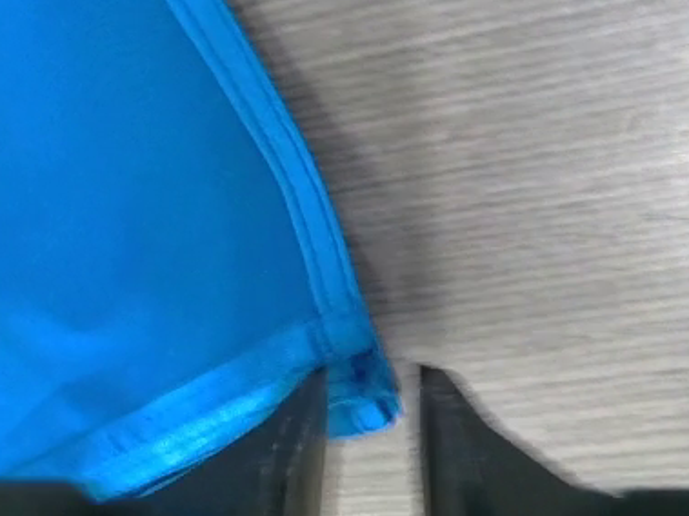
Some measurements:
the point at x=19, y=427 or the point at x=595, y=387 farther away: The point at x=19, y=427
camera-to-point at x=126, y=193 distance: 0.155 metres
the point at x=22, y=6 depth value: 0.142 metres
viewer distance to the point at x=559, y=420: 0.163 metres
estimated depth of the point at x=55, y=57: 0.145 metres
